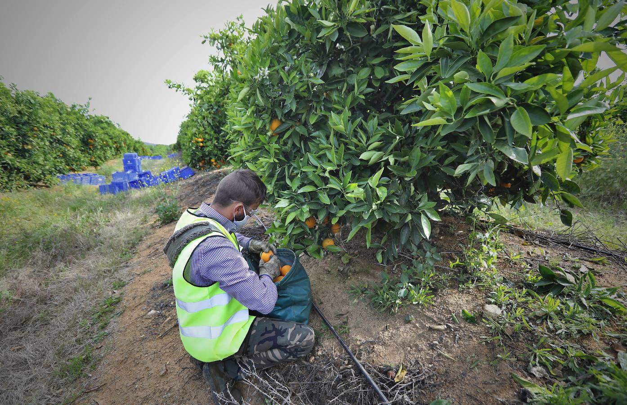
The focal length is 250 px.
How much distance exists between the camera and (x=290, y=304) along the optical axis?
76.7 inches

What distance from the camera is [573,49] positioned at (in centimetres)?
97

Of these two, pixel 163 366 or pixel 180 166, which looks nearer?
pixel 163 366

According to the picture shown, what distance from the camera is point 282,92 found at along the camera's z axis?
204 cm

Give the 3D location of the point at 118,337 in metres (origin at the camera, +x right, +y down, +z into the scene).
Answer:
(-1.94, 1.34, 2.44)

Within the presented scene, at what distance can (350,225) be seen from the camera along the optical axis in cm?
284

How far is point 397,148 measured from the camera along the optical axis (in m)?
1.79

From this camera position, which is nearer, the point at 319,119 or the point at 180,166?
the point at 319,119

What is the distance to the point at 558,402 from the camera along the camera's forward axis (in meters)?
1.10

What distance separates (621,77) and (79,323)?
4.56m

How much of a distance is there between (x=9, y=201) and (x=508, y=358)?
8.57 metres

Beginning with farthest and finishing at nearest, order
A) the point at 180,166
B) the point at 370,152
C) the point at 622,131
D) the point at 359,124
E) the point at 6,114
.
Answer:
the point at 180,166
the point at 6,114
the point at 622,131
the point at 359,124
the point at 370,152

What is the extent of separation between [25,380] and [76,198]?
20.0 feet

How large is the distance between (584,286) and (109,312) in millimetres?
4338

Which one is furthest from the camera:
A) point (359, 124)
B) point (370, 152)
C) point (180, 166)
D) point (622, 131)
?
point (180, 166)

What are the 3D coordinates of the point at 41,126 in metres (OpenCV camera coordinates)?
(-9.05, -2.52, 8.19)

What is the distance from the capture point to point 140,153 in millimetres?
24781

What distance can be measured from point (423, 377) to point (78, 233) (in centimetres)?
560

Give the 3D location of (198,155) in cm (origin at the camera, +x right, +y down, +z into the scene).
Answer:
(-355, -146, 757)

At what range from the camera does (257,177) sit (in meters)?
2.05

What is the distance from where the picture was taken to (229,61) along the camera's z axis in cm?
514

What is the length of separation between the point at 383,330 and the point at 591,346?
1.14 m

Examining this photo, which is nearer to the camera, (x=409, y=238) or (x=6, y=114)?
(x=409, y=238)
